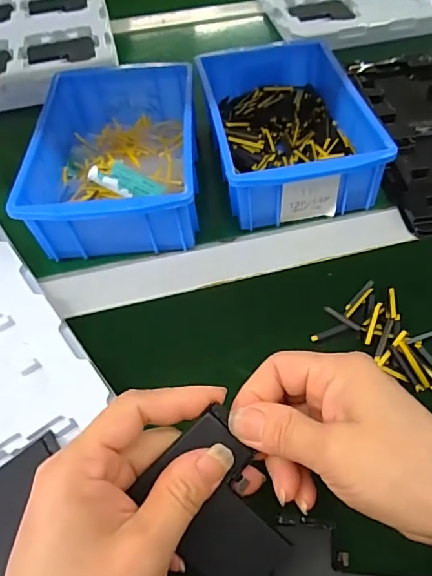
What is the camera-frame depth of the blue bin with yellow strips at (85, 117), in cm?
40.5
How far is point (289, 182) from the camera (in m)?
0.40
